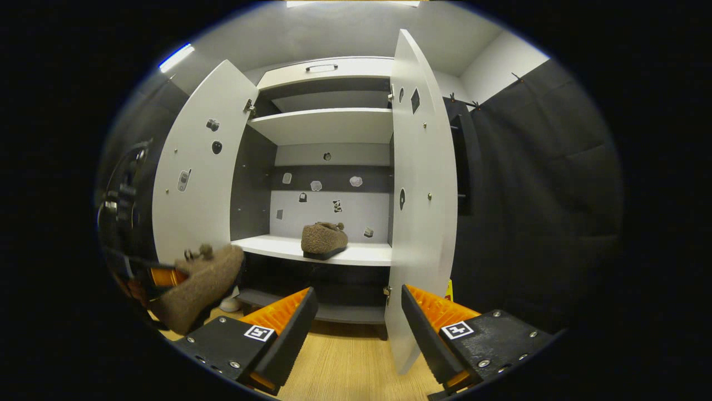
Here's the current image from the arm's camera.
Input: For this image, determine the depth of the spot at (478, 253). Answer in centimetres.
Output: 75.5 centimetres.
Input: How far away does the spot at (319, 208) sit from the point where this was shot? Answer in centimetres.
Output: 70.9 centimetres.
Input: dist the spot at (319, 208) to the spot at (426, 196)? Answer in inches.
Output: 22.2 inches.
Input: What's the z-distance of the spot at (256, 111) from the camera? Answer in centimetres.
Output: 46.9 centimetres.
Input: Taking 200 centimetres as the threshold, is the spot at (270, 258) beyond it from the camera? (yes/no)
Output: No.
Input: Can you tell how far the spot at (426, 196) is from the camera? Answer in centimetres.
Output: 19.3 centimetres.
